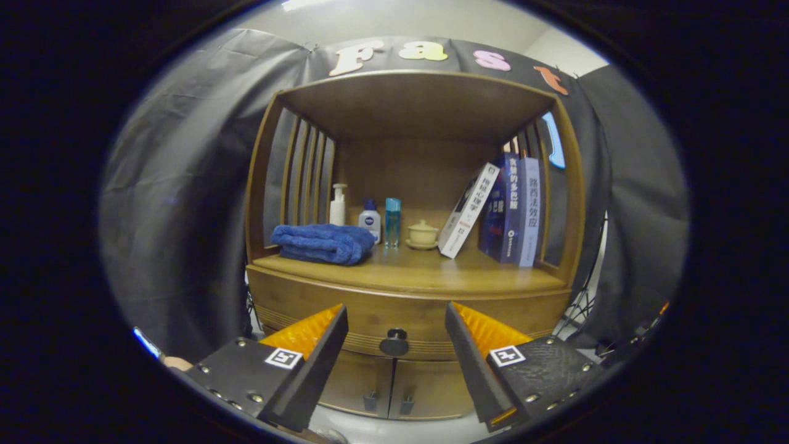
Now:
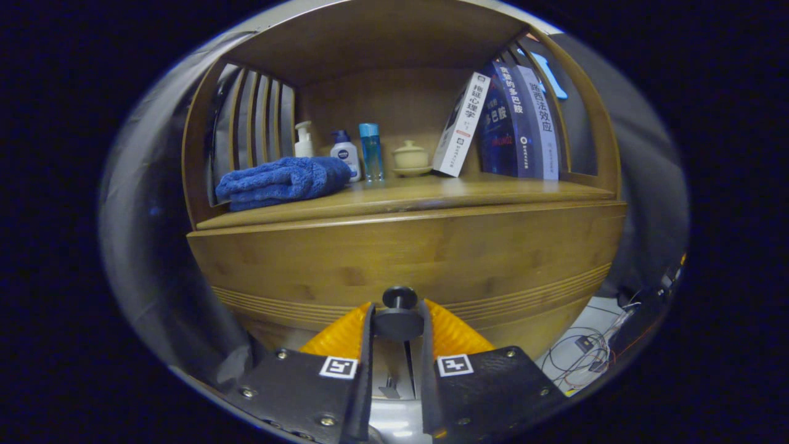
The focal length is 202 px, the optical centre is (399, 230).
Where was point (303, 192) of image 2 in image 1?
[344, 261]
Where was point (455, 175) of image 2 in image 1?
[452, 257]
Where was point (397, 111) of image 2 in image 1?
[419, 187]
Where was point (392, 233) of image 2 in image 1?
[399, 305]
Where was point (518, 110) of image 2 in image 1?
[513, 206]
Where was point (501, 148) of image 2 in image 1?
[494, 236]
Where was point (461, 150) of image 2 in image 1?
[460, 238]
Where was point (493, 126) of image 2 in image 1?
[492, 215]
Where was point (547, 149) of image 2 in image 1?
[528, 242]
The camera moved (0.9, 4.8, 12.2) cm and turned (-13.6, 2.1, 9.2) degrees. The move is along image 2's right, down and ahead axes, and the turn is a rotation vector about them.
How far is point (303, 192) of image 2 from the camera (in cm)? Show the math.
Same point in image 1: (344, 261)
Lens distortion: too large to triangulate
Depth by eye ≈ 21.0 cm
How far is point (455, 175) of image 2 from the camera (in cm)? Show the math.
Same point in image 1: (452, 257)
Lens distortion: too large to triangulate
Depth by eye ≈ 31.3 cm
